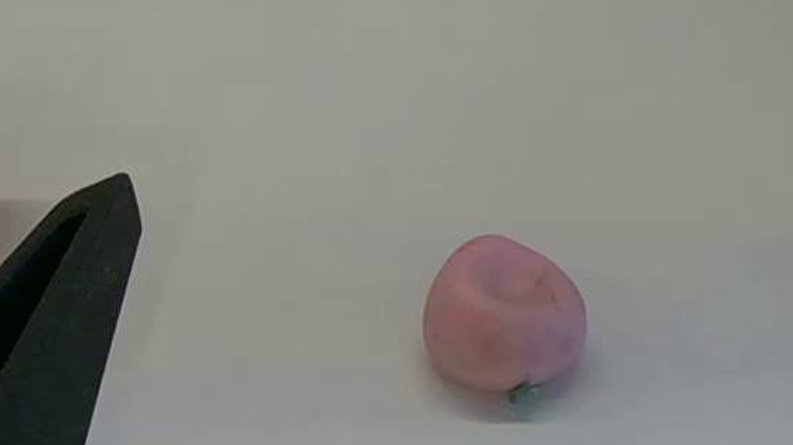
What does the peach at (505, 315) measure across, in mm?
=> 59 mm
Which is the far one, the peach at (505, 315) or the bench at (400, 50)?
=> the bench
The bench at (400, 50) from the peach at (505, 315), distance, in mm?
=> 302 mm
